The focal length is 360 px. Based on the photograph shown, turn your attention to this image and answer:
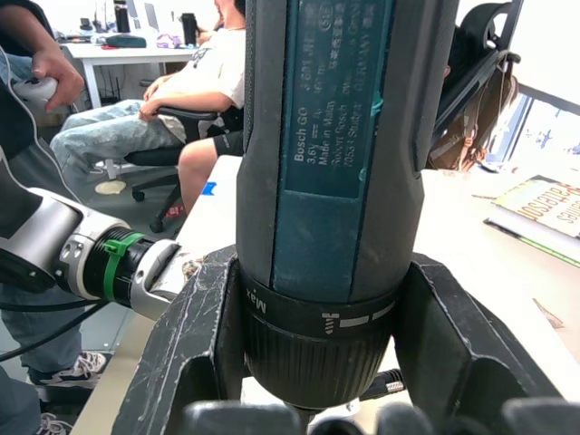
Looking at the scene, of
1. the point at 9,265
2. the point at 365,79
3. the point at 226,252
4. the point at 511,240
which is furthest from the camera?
the point at 511,240

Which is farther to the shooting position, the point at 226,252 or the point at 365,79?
the point at 226,252

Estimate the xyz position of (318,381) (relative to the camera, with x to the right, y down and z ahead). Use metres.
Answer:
(0.006, 0.036, 0.076)

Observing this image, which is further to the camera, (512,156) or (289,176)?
(512,156)

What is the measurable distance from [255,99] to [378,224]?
31 millimetres

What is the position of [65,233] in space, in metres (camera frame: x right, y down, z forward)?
(-0.171, 0.014, 0.266)

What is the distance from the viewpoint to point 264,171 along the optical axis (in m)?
0.063

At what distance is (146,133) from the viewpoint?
1.407 m

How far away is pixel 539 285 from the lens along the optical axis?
384 millimetres

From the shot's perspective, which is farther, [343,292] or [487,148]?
[487,148]

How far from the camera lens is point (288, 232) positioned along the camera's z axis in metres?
0.064

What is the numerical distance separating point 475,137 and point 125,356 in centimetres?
129.8

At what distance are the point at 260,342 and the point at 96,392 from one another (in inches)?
10.22

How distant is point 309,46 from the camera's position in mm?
56

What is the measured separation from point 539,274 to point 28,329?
99.4 cm

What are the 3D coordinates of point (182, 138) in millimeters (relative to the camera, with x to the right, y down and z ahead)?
(-449, -315, 1463)

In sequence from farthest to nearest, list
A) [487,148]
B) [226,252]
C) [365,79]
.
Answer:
[487,148] > [226,252] > [365,79]

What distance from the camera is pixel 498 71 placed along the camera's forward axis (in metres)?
1.127

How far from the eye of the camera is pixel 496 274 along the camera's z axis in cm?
40.1

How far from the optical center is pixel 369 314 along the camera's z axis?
0.070m

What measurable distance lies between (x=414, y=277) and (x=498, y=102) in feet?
4.360

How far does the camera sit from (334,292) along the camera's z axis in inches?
2.59
